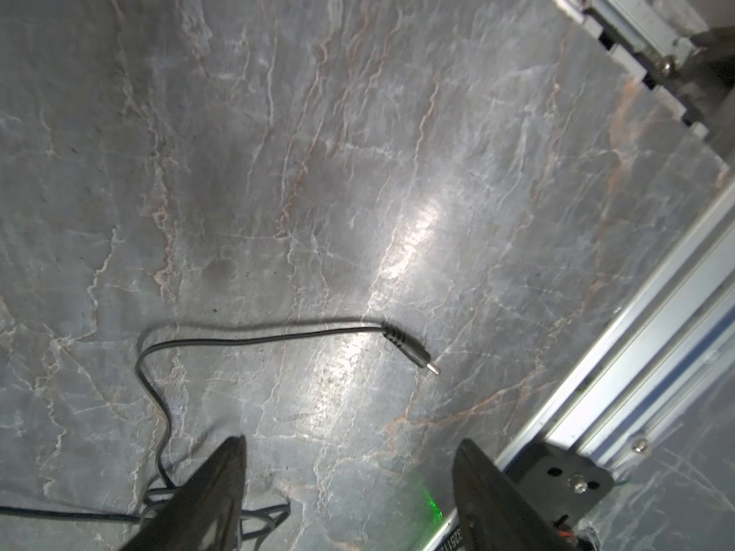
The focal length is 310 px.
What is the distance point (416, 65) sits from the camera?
0.110 metres

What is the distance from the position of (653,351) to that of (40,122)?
292 mm

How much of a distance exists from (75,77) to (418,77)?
113mm

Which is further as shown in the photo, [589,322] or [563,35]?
[589,322]

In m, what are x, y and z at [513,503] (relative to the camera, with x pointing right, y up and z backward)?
(0.031, -0.046, -0.068)

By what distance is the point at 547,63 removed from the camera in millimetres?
117

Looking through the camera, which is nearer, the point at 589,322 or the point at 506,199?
the point at 506,199

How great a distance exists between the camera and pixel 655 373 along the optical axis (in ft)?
0.607

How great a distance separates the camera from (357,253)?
5.19 inches

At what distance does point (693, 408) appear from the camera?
199mm

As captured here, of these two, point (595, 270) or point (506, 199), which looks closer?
point (506, 199)

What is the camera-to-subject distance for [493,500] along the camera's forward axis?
7.1 centimetres

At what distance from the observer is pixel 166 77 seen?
0.099m

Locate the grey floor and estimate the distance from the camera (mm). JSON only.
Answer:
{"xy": [263, 191], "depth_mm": 116}

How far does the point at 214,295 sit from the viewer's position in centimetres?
12.8

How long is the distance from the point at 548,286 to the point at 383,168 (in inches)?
3.87

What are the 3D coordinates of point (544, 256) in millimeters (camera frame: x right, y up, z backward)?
(82, 8, -148)

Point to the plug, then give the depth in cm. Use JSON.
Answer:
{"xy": [410, 350], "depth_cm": 15.4}

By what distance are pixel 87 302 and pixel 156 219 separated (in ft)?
0.150
